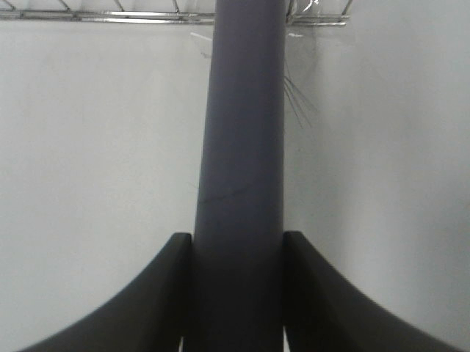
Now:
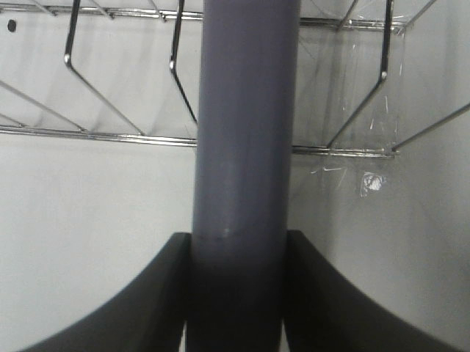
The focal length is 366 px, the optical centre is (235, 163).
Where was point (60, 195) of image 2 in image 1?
[56, 70]
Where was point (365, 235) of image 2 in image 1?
[323, 91]
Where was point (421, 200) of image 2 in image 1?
[369, 58]
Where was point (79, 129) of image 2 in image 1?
[66, 8]
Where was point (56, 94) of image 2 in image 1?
out of view
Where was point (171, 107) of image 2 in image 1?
out of view
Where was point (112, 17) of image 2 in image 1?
out of view
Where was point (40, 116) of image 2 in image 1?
out of view
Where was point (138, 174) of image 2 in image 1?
[124, 49]
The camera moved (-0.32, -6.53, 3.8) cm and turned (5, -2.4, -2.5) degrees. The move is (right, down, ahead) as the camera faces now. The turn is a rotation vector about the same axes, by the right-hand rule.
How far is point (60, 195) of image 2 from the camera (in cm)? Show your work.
Same point in image 1: (56, 70)
Lens distortion: small
Corrected for the turn = (56, 70) rotated by (-5, 2.4, 2.5) degrees = (81, 98)
Disparity in y = 98 − 195 = -97 px
Pixels from centre = 98 − 163 = -65 px
Depth = (focal length × move down − pixels from centre × move ahead) / disparity = (366 × (-6.53) − (-65) × 3.8) / (-97) = (-2389.98 − (-247)) / (-97) = -2142.98 / (-97) = 22.1 cm
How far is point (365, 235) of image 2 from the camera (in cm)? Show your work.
Same point in image 1: (323, 91)
Lens distortion: small
Corrected for the turn = (323, 91) rotated by (-5, 2.4, 2.5) degrees = (341, 127)
Disparity in y = 127 − 235 = -108 px
Pixels from centre = 127 − 163 = -36 px
Depth = (focal length × move down − pixels from centre × move ahead) / disparity = (366 × (-6.53) − (-36) × 3.8) / (-108) = (-2389.98 − (-136.8)) / (-108) = -2253.18 / (-108) = 20.9 cm
